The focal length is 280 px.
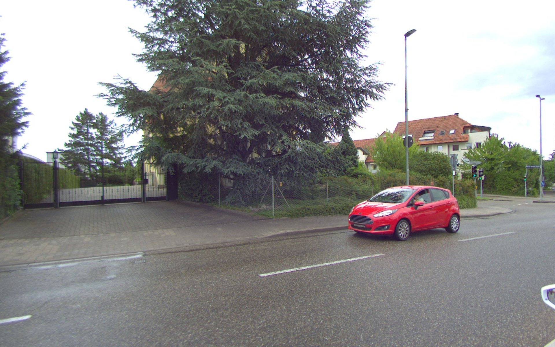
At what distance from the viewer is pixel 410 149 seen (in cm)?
2327

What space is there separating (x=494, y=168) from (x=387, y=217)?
44.2 m

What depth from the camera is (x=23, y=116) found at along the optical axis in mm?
8286

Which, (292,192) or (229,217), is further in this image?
(292,192)

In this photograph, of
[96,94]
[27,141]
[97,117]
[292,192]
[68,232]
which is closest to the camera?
[68,232]

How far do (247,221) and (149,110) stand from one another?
6185mm

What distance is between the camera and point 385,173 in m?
16.7

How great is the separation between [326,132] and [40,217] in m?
12.6

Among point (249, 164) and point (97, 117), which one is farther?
point (97, 117)

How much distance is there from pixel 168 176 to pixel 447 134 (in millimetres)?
54199

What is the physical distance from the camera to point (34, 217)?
9.60m

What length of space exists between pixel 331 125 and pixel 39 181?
15662mm

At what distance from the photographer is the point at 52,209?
11331 mm

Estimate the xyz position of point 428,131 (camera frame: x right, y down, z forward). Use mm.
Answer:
(30175, -8552, 57527)

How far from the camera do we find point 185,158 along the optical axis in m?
12.1

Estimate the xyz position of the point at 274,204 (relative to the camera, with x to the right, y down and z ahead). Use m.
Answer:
(-0.22, 1.26, 12.83)

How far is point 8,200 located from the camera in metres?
9.68

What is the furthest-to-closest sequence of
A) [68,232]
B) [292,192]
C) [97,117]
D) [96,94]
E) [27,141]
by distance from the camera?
[97,117] → [292,192] → [96,94] → [27,141] → [68,232]

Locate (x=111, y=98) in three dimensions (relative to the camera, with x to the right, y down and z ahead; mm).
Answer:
(-7042, -3114, 11905)

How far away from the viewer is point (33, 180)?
13.5 m

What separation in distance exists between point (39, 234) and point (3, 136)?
3.42 metres

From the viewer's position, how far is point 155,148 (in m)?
12.3

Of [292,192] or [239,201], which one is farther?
[292,192]
